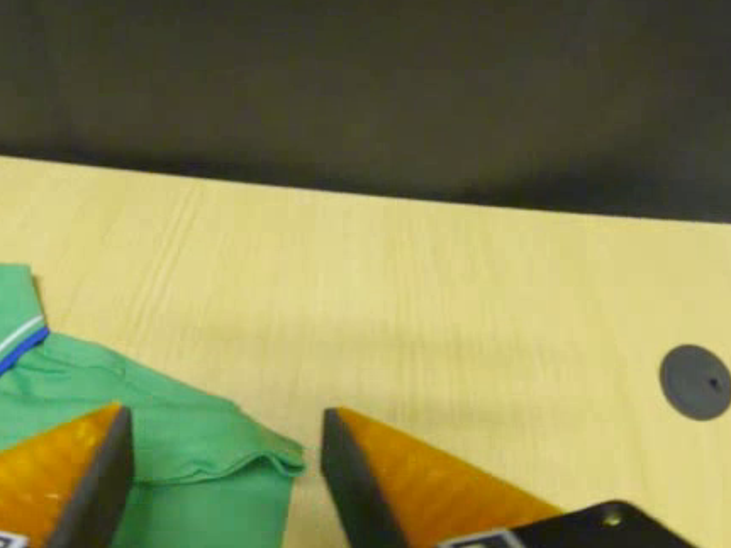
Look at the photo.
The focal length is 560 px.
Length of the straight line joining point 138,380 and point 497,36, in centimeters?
24.7cm

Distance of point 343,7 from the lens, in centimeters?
22.9cm

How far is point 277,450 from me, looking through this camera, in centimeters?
19.0cm

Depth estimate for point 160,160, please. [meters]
0.307m

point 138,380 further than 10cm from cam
yes

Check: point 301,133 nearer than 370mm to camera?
yes

